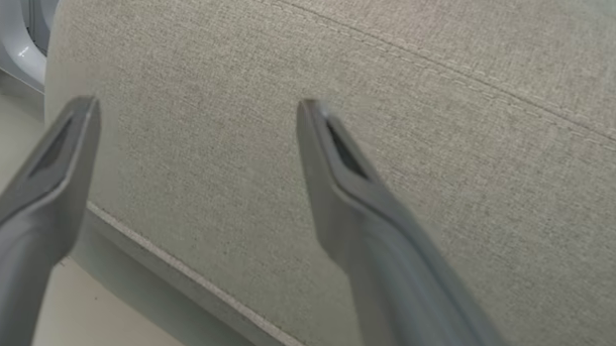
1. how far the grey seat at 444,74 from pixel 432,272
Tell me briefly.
Close to 20.4 cm.
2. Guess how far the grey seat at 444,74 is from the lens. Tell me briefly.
That's 27.3 cm.
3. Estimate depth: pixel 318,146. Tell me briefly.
10.8 cm, roughly.
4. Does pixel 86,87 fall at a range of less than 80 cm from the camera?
Yes
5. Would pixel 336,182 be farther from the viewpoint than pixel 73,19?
No
